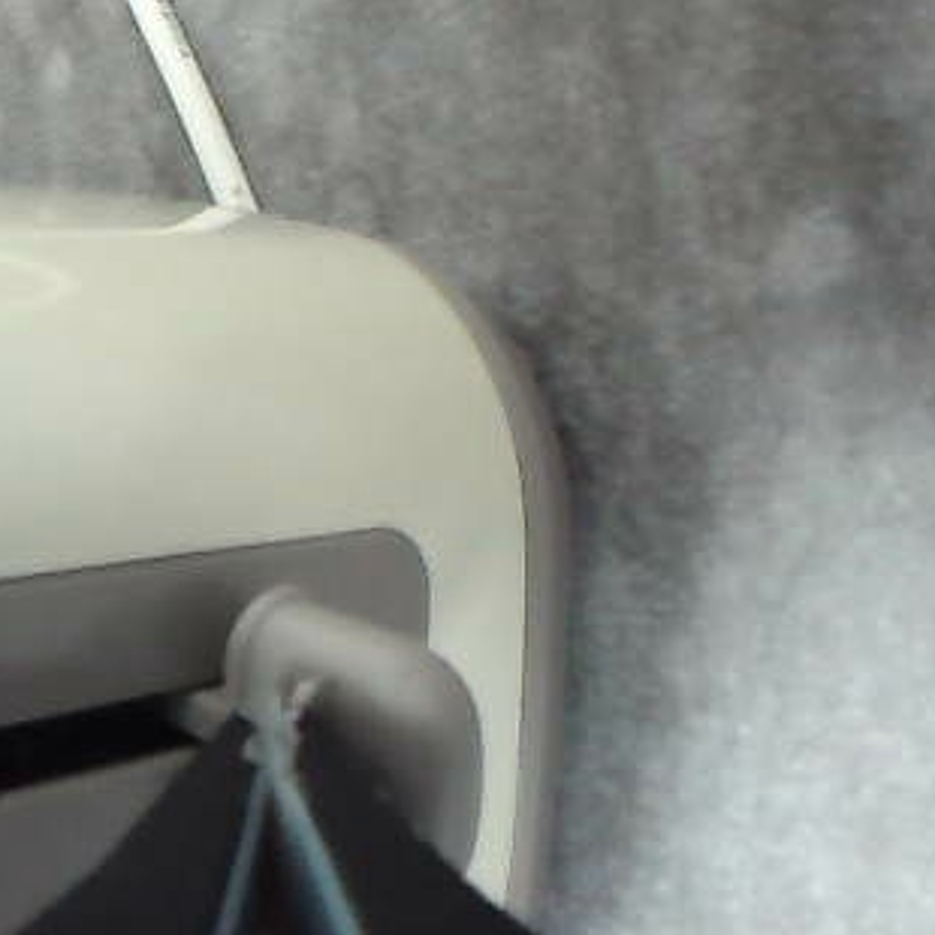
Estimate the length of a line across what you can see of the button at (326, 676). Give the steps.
Actual size ≈ 3.2 cm
Edge pixels: (238, 615), (481, 784)
Apparent size = √((481 - 238)² + (784 - 615)²) = 296 px
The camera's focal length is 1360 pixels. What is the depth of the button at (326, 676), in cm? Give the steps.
Depth = focal length × actual size / apparent size = 1360 × 3.2 / 296 = 14.7 cm
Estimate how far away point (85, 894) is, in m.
0.09
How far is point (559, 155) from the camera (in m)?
0.19
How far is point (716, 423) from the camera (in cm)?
17.9
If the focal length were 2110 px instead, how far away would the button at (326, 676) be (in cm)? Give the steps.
Depth = focal length × actual size / apparent size = 2110 × 3.2 / 296 = 22.8 cm
